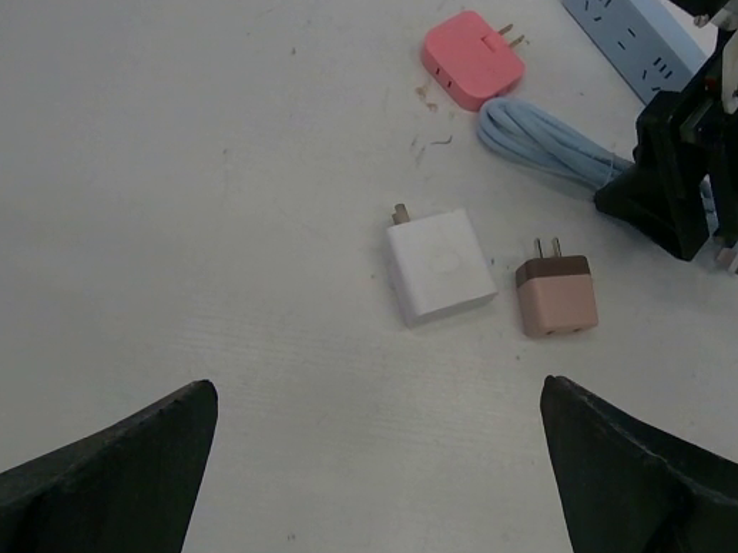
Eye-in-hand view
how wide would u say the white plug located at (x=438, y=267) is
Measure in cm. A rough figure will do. Approximately 5 centimeters
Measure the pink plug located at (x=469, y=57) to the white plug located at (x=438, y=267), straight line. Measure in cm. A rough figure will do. Approximately 17 centimeters
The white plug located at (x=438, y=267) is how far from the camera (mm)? Approximately 317 millimeters
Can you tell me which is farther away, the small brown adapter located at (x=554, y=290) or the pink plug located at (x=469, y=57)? The pink plug
